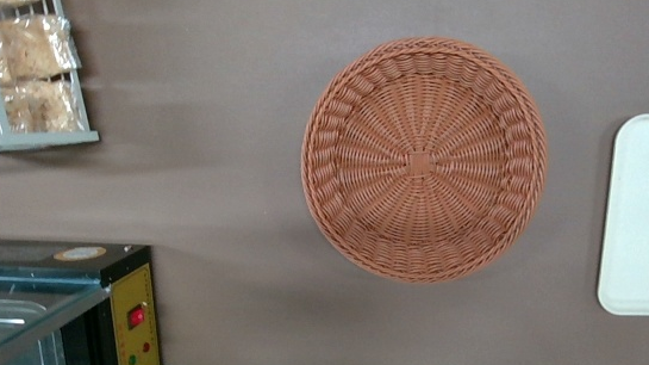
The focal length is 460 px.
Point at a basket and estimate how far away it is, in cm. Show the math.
Pixel: (425, 142)
Endpoints: (301, 160), (545, 160)
Span in pixels = 545 - 301 = 244 px
Physical span ≈ 29.0 cm
Distance = focal length · physical span / span in pixels = 460 · 29.0 / 244 = 54.7 cm
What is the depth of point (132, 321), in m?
0.614
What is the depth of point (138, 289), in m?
0.629
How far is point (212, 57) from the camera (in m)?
0.596
